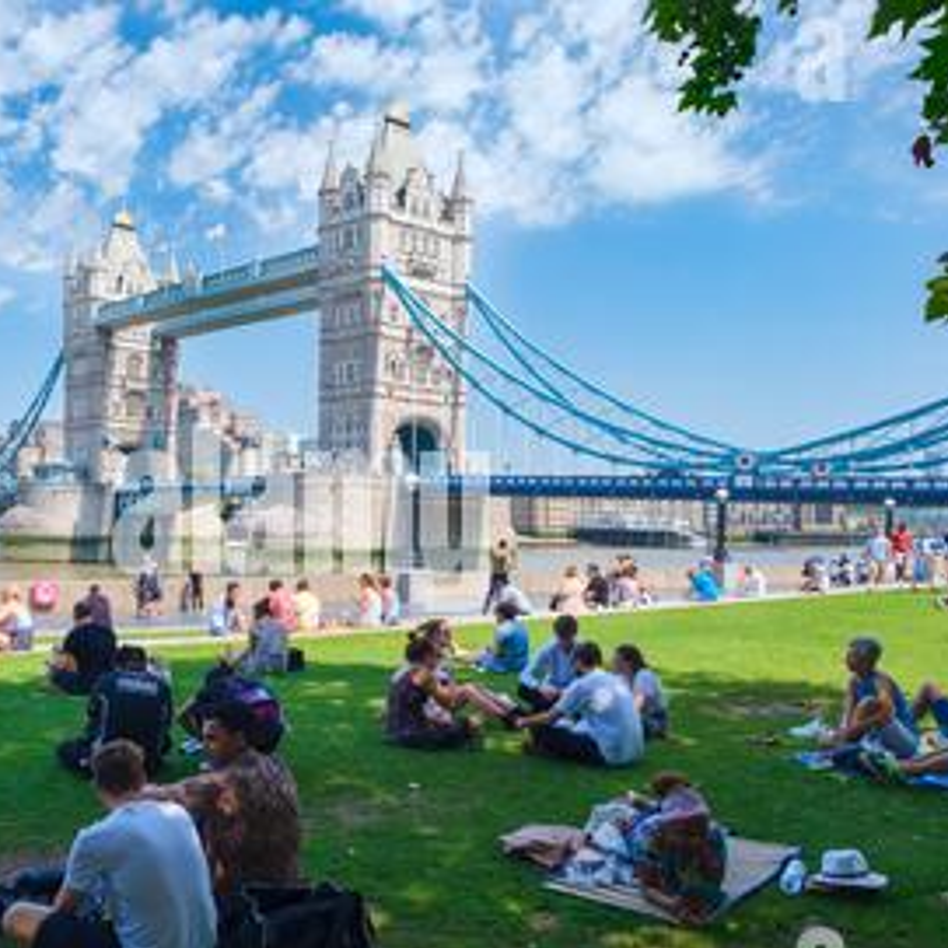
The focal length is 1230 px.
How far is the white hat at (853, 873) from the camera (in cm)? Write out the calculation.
Edges: (808, 877), (889, 880)
True size ≈ 33.8 cm
Apparent size = √((889 - 808)² + (880 - 877)²) = 81 px
Distance = focal length · true size / apparent size = 1230 · 33.8 / 81 = 513.3 cm
